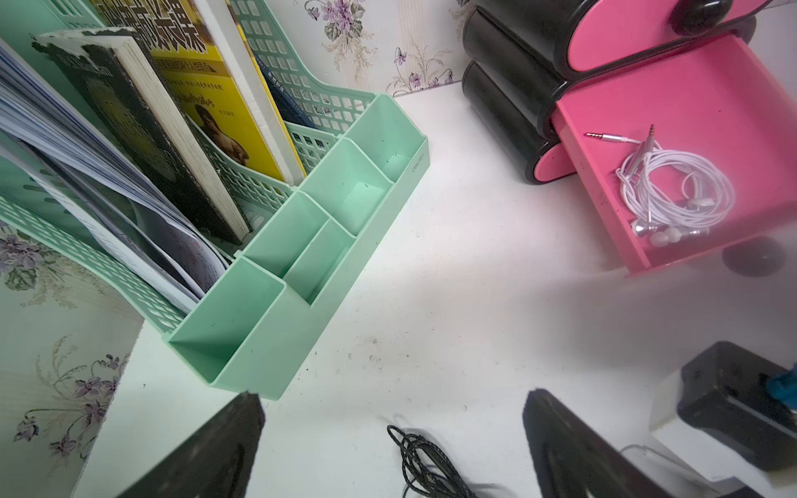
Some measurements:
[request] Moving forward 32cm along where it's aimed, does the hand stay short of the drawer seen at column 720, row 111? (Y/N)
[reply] N
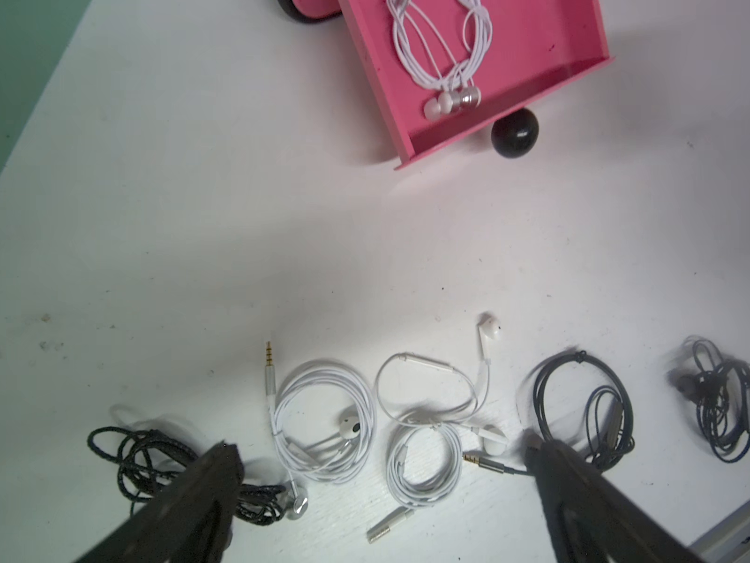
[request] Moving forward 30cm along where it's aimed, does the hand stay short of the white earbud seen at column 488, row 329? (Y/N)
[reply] N
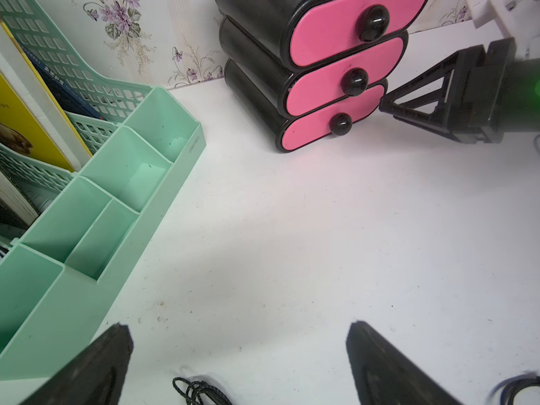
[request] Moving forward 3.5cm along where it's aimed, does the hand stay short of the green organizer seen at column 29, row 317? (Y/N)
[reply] Y
